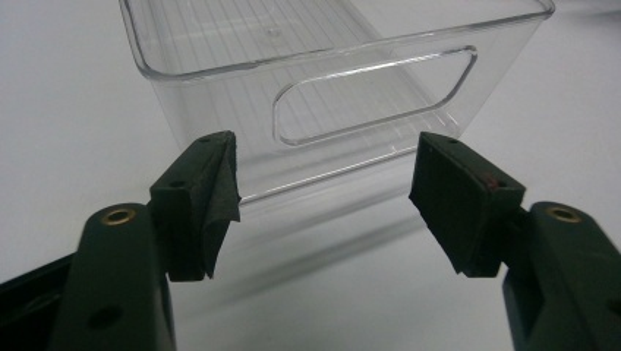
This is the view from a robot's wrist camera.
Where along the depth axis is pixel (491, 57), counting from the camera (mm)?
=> Around 135 mm.
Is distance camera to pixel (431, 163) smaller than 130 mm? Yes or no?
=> yes
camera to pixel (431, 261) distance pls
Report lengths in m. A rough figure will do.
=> It's about 0.15 m away.
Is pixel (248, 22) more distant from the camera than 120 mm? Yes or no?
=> yes
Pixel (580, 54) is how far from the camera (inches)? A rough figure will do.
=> I'd estimate 10 in.
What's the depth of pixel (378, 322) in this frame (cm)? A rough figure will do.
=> I'd estimate 13 cm.
